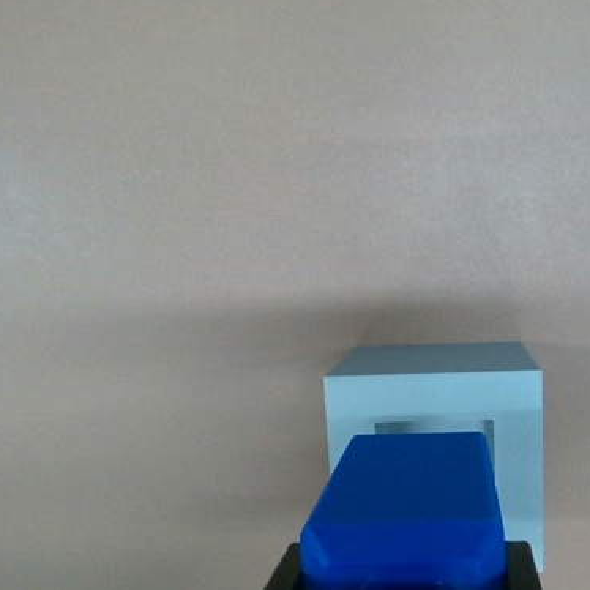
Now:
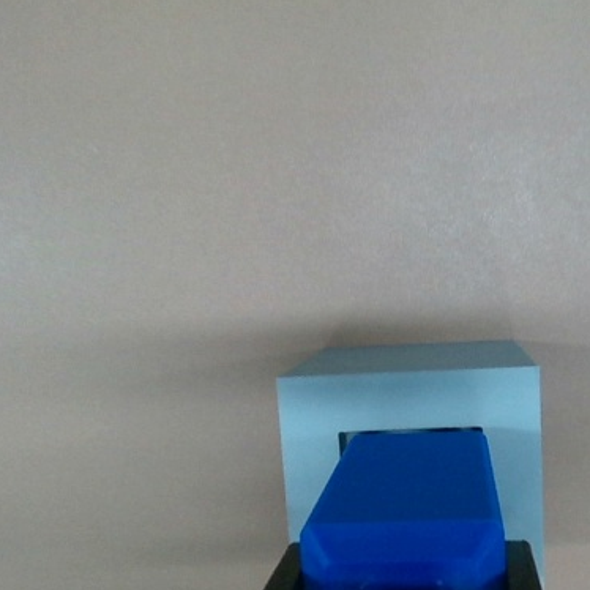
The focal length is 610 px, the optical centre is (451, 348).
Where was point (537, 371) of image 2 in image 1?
[539, 374]
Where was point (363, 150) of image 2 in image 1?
[391, 175]
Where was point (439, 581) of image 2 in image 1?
moved
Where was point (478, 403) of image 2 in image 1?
[488, 400]
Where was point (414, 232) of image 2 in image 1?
[434, 247]
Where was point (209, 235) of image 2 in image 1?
[256, 248]
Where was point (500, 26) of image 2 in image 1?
[513, 66]
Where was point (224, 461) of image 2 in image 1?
[267, 443]
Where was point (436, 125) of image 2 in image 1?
[455, 153]
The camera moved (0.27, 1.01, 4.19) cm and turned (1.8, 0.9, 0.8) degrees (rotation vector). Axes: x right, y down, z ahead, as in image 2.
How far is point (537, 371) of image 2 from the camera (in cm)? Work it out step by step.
Same point in image 1: (539, 374)
Lens distortion: small
Corrected for the turn = (539, 374) rotated by (-1.8, -0.9, -0.8) degrees = (530, 392)
Disparity in y = 392 − 371 = 21 px
Pixels from centre = 392 − 348 = 44 px
Depth = (focal length × move down − pixels from centre × move ahead) / disparity = (610 × 1.01 − 44 × 4.19) / 21 = (616.1 − 184.36) / 21 = 431.74 / 21 = 20.6 cm
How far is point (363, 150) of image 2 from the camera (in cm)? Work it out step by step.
Same point in image 1: (391, 175)
Lens distortion: small
Corrected for the turn = (391, 175) rotated by (-1.8, -0.9, -0.8) degrees = (380, 196)
Disparity in y = 196 − 150 = 46 px
Pixels from centre = 196 − 348 = -152 px
Depth = (focal length × move down − pixels from centre × move ahead) / disparity = (610 × 1.01 − (-152) × 4.19) / 46 = (616.1 − (-636.88)) / 46 = 1252.98 / 46 = 27.2 cm
